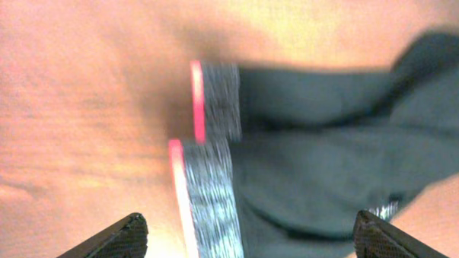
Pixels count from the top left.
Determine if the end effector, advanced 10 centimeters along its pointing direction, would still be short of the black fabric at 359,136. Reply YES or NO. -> YES
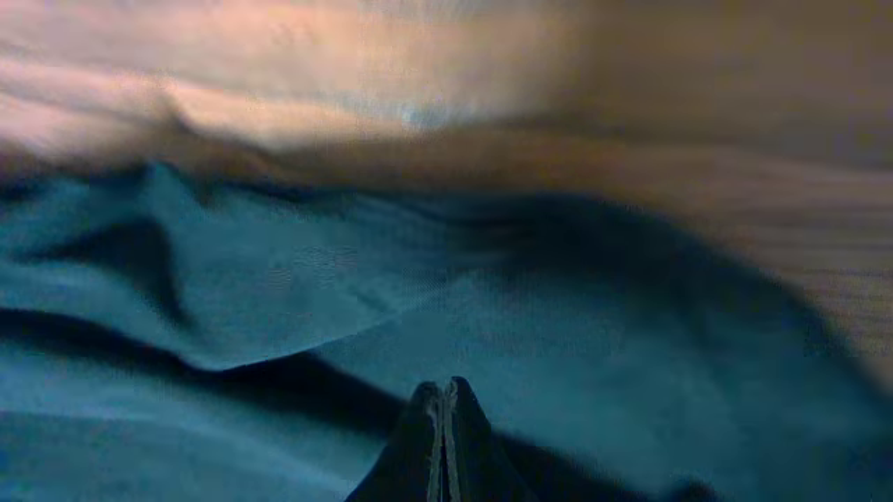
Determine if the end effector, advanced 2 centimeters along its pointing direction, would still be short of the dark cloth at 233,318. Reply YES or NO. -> YES
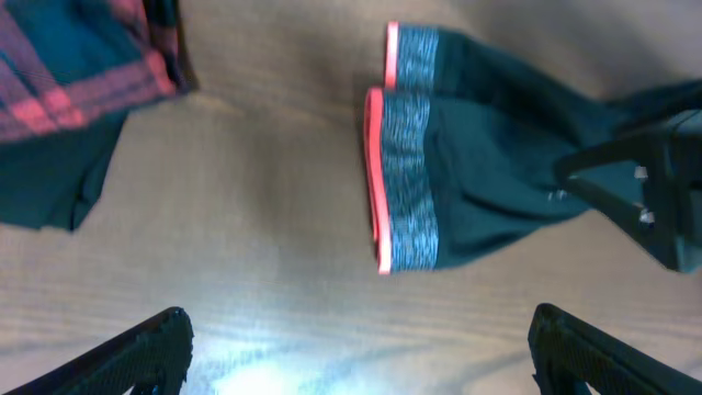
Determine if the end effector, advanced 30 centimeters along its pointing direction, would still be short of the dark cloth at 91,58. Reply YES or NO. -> NO
